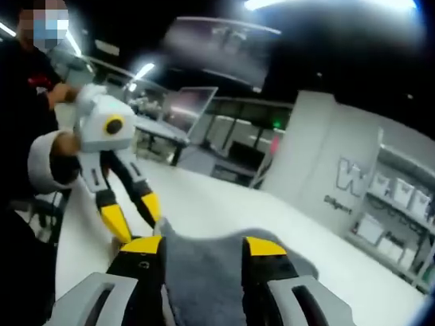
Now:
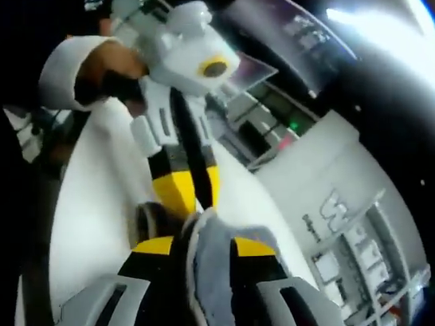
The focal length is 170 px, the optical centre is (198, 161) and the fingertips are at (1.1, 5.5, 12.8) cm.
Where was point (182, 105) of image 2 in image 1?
[115, 159]
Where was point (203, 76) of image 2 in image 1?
[110, 134]
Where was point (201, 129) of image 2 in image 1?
[133, 171]
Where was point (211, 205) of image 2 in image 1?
[155, 223]
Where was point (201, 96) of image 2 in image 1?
[129, 147]
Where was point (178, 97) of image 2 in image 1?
[112, 157]
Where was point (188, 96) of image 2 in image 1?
[117, 151]
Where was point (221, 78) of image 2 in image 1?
[124, 129]
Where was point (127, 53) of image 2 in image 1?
[70, 139]
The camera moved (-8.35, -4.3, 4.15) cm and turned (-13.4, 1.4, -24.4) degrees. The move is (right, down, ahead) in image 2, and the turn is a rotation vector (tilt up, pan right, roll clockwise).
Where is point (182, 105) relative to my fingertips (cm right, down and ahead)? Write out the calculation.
Same point in image 1: (115, 159)
Lens distortion: too large to triangulate
Depth ~ 17.4 cm
Right of the camera ~ -1.6 cm
Down from the camera ~ -5.9 cm
From the fingertips = (right, down, depth) - fingertips = (-1.6, -5.9, 17.4) - (1.1, 5.5, 12.8) = (-2.7, -11.4, 4.6) cm
Between the fingers? no
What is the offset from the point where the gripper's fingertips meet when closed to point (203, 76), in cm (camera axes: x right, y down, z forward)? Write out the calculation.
Same point in image 1: (110, 134)
Lens distortion: too large to triangulate
Depth ~ 13.9 cm
Right of the camera ~ 0.5 cm
Down from the camera ~ -7.7 cm
From the fingertips = (right, down, depth) - fingertips = (0.5, -7.7, 13.9) - (1.1, 5.5, 12.8) = (-0.6, -13.2, 1.1) cm
Between the fingers? no
